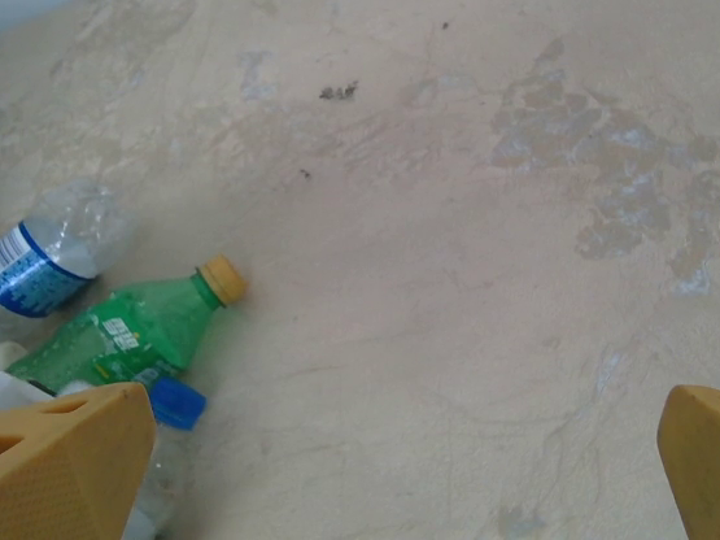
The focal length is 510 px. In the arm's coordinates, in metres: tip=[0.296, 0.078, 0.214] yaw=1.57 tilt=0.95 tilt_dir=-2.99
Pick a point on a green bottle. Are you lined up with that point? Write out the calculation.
Green bottle: pixel (143, 332)
Where the gripper would land if lowered straight down: (487, 458)
Offset right in the image ≈ -0.184 m
Offset up in the image ≈ 0.062 m
Image right, in the arm's axes = (cos(yaw), sin(yaw)) = (cos(1.57), sin(1.57)) = (0.001, 1.000)
Image up, in the arm's axes = (-sin(yaw), cos(yaw)) = (-1.000, 0.001)
Move = offset right * image right + offset up * image up = -0.184 * (0.001, 1.000) + 0.062 * (-1.000, 0.001) = (-0.062, -0.184) m
New position = tip + move = (0.296, 0.078) + (-0.062, -0.184) = (0.234, -0.106) m
Distance to move = sqrt((-0.062)^2 + (-0.184)^2) = 0.194 m
Lined up (within 0.02 m)? 0.194 >= 0.02, so no
